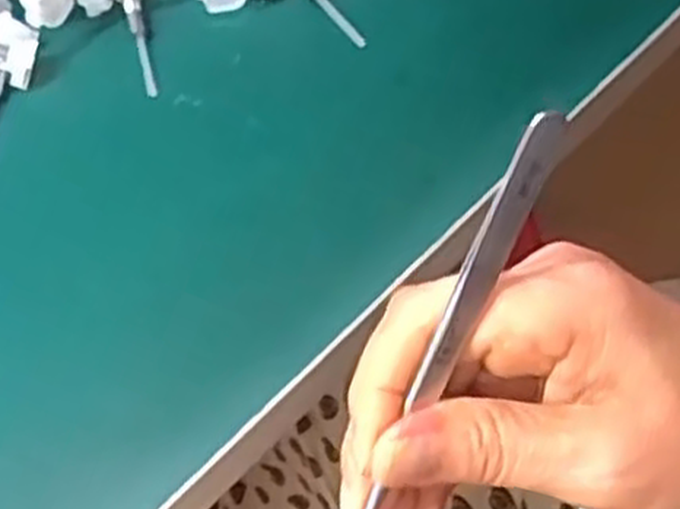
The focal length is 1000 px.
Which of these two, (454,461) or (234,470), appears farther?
(234,470)

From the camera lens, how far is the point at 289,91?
383 mm

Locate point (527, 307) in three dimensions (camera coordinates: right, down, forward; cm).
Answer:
(4.5, 1.3, 24.2)

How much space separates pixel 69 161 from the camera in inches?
15.13

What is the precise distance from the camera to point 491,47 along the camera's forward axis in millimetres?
378

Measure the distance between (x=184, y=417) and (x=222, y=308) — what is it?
0.04 metres

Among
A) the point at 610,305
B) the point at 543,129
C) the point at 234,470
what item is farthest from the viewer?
the point at 234,470

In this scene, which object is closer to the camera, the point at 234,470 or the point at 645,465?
the point at 645,465

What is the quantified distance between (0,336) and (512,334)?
191 mm

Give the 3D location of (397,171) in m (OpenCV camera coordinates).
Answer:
(0.020, -0.029, 0.351)

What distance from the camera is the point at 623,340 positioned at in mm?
242

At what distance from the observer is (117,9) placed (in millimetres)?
414

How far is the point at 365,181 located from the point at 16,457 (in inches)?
5.78

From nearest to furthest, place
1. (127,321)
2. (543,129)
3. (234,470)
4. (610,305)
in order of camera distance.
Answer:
(543,129) < (610,305) < (234,470) < (127,321)

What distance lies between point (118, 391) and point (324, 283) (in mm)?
75

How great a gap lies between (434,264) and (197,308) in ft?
0.27

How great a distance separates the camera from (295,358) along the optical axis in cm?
31.9

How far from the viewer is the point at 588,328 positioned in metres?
0.24

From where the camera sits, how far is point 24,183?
382 mm

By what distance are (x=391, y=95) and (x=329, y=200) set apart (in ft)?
0.16

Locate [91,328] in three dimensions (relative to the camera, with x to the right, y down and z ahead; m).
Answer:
(-0.085, 0.025, 0.344)

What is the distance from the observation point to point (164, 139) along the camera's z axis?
0.38 m

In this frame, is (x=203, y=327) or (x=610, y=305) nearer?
(x=610, y=305)
